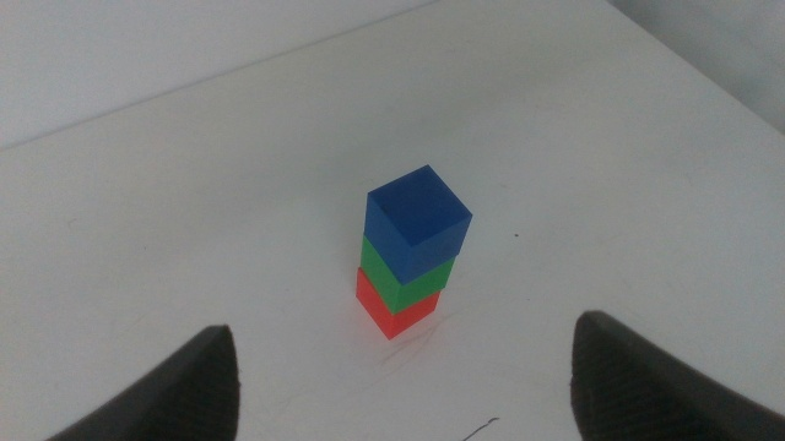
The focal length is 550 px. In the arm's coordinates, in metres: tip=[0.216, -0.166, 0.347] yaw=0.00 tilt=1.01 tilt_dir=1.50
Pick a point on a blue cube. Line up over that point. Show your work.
Blue cube: at (417, 221)
Where the gripper would land: below the picture
Gap right in the picture ≈ 0.030 m
Gap up in the picture ≈ 0.163 m
Picture right, in the arm's axes = (cos(yaw), sin(yaw)) = (cos(0.00), sin(0.00)) = (1.000, 0.000)
Picture up, in the arm's axes = (-sin(yaw), cos(yaw)) = (0.000, 1.000)
Move = gap right × picture right + gap up × picture up = 0.030 × (1.000, 0.000) + 0.163 × (0.000, 1.000) = (0.030, 0.163) m
New position = tip + move = (0.216, -0.166) + (0.030, 0.163) = (0.246, -0.003) m
Distance to move = √(0.030² + 0.163²) = 0.166 m
Lined up already (within 0.02 m)? 0.166 ≥ 0.02, so no
